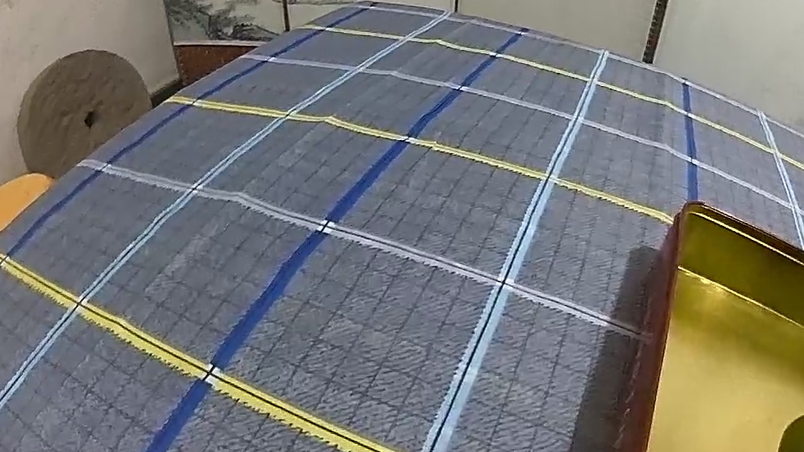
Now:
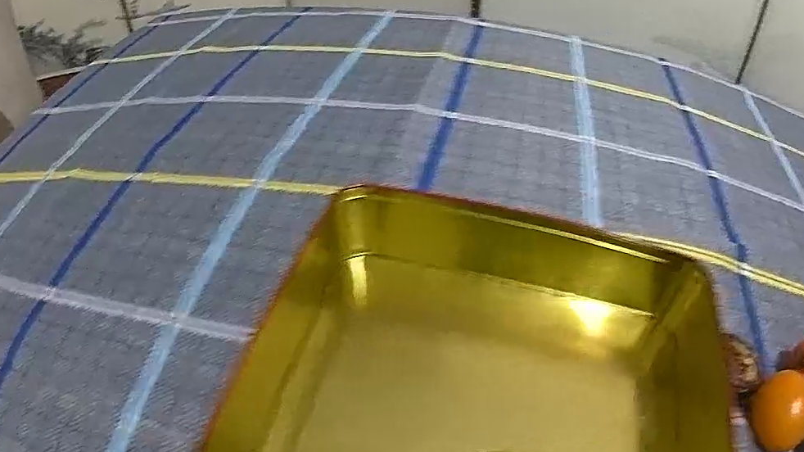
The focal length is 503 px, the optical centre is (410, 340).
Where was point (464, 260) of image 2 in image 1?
[752, 289]
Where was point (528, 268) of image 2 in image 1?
[788, 305]
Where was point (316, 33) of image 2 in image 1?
[545, 55]
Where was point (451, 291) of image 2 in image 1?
[736, 310]
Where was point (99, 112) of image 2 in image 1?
[334, 72]
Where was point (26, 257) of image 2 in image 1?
[281, 187]
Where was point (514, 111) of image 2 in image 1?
[738, 170]
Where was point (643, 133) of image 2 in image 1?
out of view
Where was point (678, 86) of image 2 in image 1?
out of view
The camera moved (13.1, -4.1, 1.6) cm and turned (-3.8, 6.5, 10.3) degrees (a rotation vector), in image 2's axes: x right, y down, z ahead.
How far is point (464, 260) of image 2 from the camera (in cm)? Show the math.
In image 1: (752, 289)
Lens distortion: too large to triangulate
Estimated depth: about 24.4 cm
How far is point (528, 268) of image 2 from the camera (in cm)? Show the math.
In image 1: (788, 305)
Lens distortion: too large to triangulate
Estimated depth: about 23.8 cm
